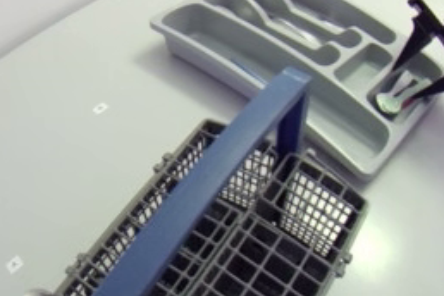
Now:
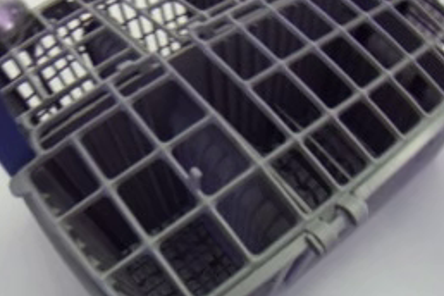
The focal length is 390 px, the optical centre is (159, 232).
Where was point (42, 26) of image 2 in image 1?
[68, 274]
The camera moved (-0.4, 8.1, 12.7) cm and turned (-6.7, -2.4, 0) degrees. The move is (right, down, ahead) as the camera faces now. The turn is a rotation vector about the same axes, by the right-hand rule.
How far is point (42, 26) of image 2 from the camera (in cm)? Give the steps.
Match in image 1: (68, 274)
Lens distortion: too large to triangulate
Depth by eye ≈ 13.6 cm
